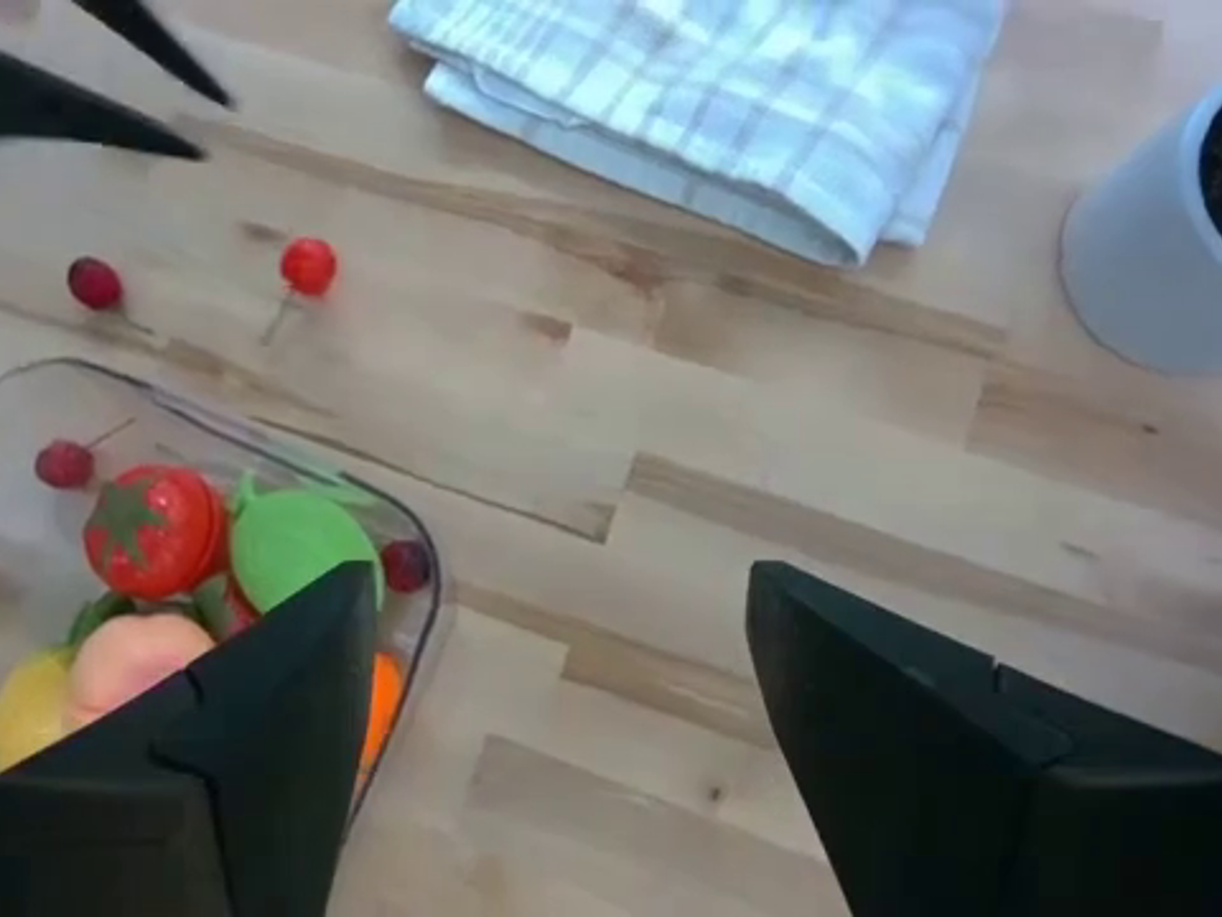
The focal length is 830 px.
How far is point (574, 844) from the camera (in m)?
0.329
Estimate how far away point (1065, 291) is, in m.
0.351
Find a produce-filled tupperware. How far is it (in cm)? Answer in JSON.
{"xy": [19, 587], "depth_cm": 37.0}
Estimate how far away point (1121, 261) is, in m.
0.317
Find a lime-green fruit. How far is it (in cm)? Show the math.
Position in the image: (296, 533)
Opposite edges: (233, 553), (373, 547)
Size in pixels = √((373 − 233)² + (553 − 547)²) = 140 px
Physical size ≈ 5.3 cm
Depth = focal length × physical size ÷ size in pixels = 830 × 5.3 ÷ 140 = 31.4 cm
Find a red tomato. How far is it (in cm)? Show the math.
Position in the image: (156, 523)
Opposite edges: (85, 532), (222, 532)
Size in pixels = 222 − 85 = 137 px
Physical size ≈ 5.2 cm
Depth = focal length × physical size ÷ size in pixels = 830 × 5.2 ÷ 137 = 31.5 cm
